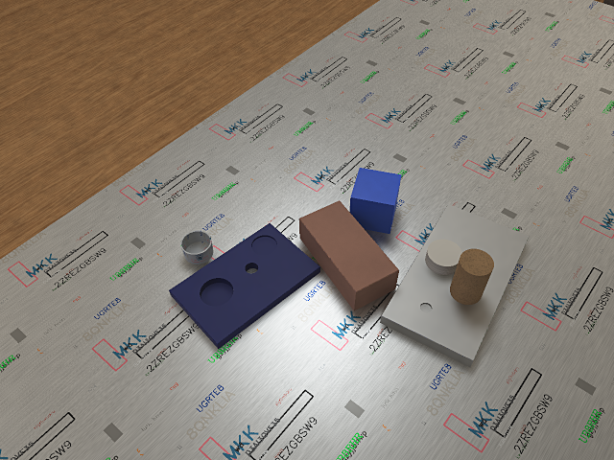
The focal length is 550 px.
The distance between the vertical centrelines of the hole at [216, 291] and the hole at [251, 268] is 0.056 meters.
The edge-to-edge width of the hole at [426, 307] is 0.014 meters.
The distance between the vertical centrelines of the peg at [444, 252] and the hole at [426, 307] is 0.077 meters.
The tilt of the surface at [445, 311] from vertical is 90 degrees.
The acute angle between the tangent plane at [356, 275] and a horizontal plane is 0 degrees.
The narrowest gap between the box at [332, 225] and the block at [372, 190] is 0.007 meters.
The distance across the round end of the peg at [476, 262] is 0.039 meters.
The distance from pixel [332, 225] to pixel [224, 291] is 0.165 meters.
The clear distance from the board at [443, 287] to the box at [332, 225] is 0.004 meters.
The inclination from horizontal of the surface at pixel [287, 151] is 0 degrees.
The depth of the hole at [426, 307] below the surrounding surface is 0.003 meters.
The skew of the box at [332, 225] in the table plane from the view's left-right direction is 60 degrees.
